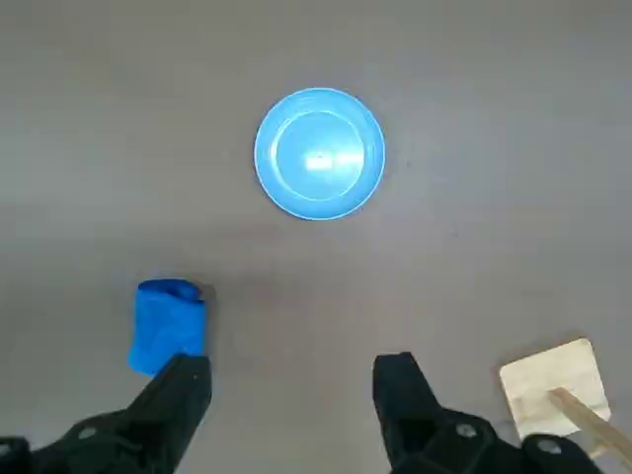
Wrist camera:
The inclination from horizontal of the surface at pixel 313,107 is 18°.
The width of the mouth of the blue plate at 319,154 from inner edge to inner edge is 184 millimetres.
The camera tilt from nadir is 7°.
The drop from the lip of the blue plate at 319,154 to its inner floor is 15 millimetres.
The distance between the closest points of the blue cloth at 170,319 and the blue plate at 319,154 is 182 millimetres.
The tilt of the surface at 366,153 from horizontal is 20°.
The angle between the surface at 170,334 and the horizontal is 9°.
